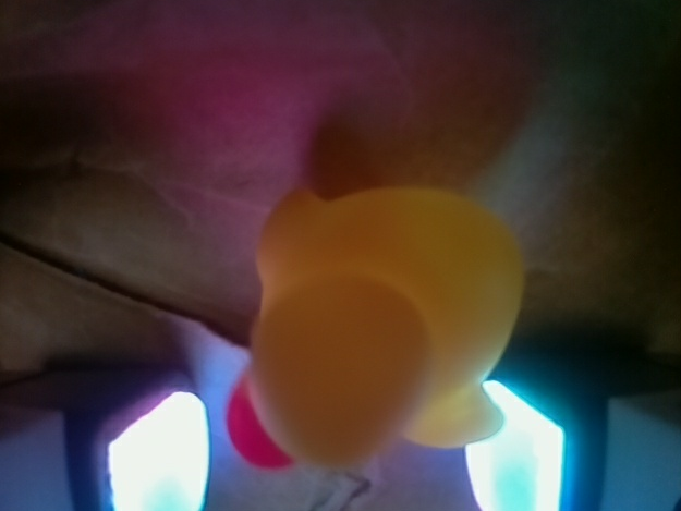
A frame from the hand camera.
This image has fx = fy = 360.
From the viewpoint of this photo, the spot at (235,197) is 65 mm away.
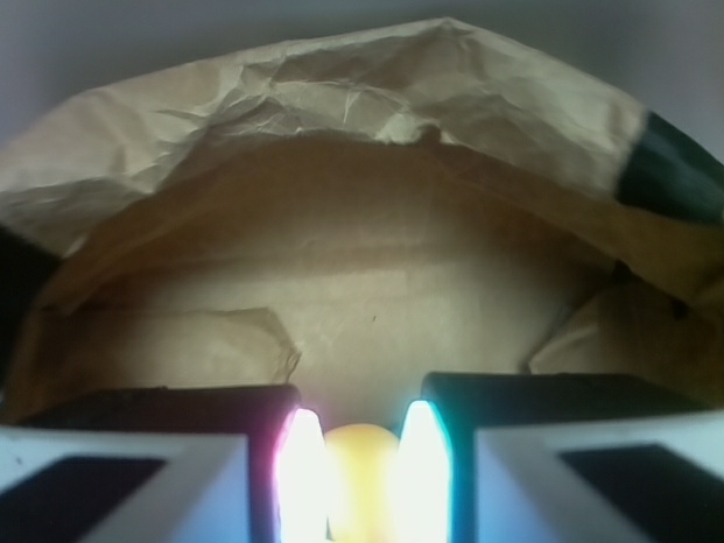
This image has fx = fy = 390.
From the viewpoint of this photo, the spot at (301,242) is 161 mm away.
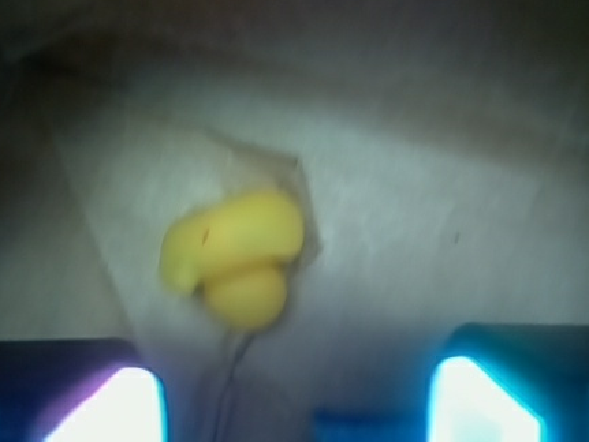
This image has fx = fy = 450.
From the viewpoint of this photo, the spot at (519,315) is 113 mm away.
